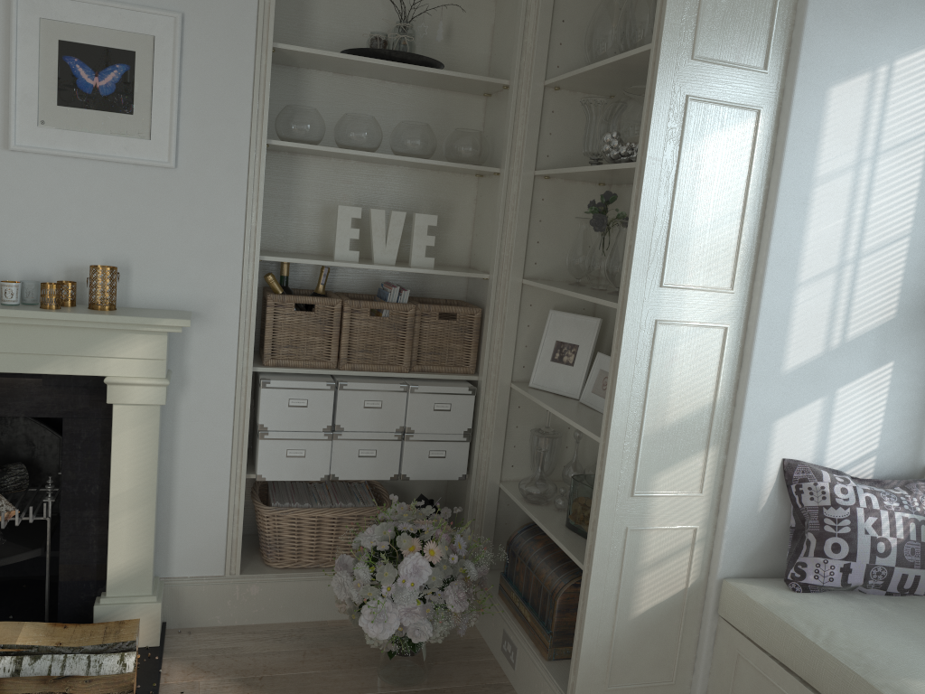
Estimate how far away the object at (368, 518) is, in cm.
330.0
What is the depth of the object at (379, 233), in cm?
310.1
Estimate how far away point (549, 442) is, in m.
3.09
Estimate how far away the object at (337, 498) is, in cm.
327.5
